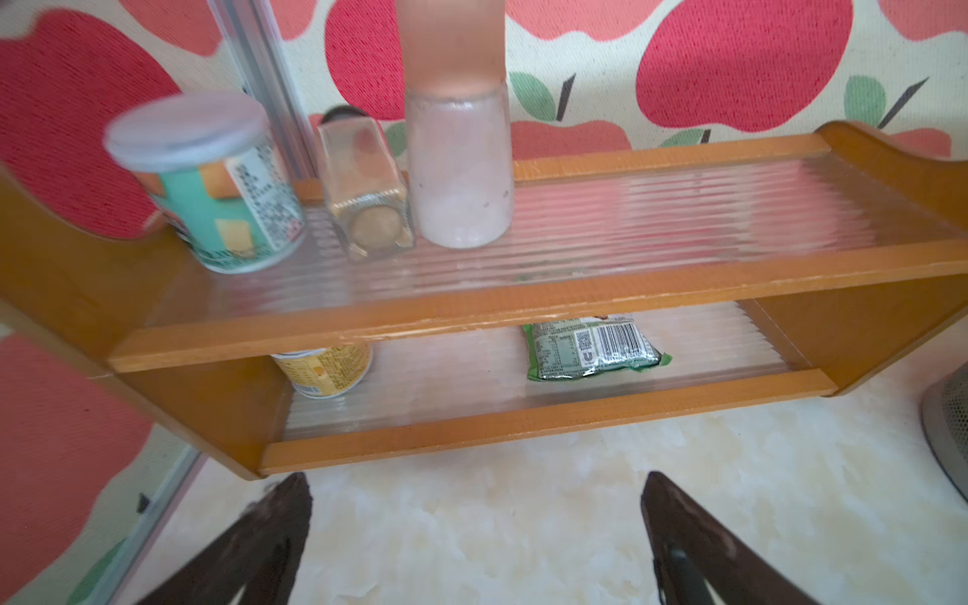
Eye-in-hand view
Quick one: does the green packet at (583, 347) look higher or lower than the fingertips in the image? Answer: In the image, the green packet at (583, 347) appears higher than the fingertips.
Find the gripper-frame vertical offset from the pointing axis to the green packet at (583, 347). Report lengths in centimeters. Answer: Shift 8.2 cm down.
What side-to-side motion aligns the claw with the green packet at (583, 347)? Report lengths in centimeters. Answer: 9.2 cm right.
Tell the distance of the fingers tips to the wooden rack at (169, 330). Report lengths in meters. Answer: 0.168 m from the fingertips.
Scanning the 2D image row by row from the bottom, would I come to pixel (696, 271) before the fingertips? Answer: No.
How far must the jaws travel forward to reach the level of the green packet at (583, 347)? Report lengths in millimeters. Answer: 182 mm more.
